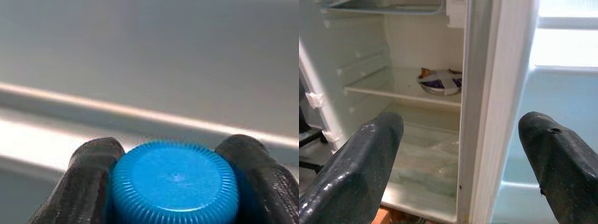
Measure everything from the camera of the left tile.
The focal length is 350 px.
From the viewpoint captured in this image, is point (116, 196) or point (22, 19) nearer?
point (116, 196)

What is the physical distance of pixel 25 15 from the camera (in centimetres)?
25.7

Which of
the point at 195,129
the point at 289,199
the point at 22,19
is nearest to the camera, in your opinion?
the point at 289,199

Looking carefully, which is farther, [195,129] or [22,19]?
[22,19]

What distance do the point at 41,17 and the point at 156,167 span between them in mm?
207

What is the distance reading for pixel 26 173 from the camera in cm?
21.2

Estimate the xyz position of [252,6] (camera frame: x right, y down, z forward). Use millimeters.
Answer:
(60, -62, 212)

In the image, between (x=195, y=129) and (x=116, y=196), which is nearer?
(x=116, y=196)

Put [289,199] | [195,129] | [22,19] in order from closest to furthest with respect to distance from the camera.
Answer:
[289,199] → [195,129] → [22,19]

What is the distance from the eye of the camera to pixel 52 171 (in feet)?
0.665

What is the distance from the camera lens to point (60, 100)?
20.9cm

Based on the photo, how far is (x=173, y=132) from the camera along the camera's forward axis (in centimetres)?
19.1

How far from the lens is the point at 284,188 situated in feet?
0.226

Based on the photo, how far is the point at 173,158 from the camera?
0.274ft

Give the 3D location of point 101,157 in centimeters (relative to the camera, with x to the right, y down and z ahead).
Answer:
(-1.1, 1.1, 8.3)

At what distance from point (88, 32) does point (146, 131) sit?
0.305 feet

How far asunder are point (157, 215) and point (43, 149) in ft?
0.516

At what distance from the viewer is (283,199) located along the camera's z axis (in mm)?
67

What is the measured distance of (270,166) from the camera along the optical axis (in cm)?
7.7

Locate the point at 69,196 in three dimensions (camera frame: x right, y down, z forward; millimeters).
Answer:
(-15, 16, 67)

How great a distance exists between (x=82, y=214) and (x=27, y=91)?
16.8 centimetres

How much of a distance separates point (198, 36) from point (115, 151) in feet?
0.508

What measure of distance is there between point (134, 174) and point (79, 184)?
13 millimetres
